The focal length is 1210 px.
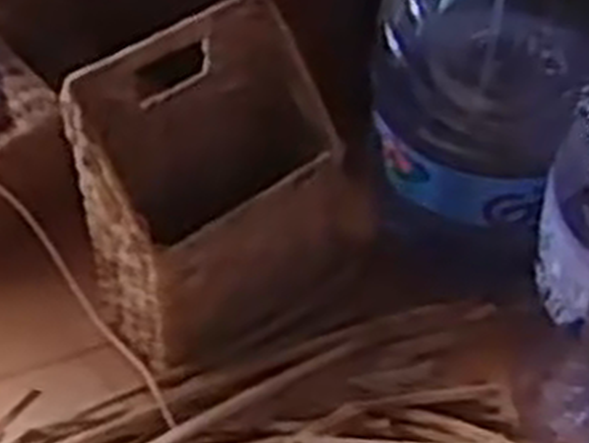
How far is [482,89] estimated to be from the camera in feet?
3.31

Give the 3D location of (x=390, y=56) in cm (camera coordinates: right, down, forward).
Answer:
(8.6, -14.6, 107.0)

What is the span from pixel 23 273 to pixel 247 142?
27.6cm

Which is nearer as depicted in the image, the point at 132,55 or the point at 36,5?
the point at 132,55

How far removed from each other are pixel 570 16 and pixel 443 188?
0.20 meters

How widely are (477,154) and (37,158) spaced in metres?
0.44

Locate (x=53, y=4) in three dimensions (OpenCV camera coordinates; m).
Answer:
(-0.278, -0.251, 1.400)

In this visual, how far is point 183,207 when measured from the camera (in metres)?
1.29

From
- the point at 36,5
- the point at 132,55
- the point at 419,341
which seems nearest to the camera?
the point at 132,55

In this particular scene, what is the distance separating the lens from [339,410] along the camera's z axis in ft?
3.56

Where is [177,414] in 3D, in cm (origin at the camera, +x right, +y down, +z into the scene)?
(-10.0, 16.6, 106.2)

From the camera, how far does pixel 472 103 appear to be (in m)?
1.01

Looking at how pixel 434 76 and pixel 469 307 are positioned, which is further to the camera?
pixel 469 307

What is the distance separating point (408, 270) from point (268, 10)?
31.6 centimetres

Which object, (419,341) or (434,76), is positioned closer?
(434,76)

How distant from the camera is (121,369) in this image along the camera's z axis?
113.1 centimetres

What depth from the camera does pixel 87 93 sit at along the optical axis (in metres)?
1.03

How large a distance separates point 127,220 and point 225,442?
0.21 metres

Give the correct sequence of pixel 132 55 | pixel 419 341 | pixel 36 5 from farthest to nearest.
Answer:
pixel 36 5
pixel 419 341
pixel 132 55

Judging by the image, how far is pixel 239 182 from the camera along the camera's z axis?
1.27m

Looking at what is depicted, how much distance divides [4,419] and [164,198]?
31.3 centimetres

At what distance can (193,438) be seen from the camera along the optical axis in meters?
1.04

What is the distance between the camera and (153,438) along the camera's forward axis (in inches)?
40.77
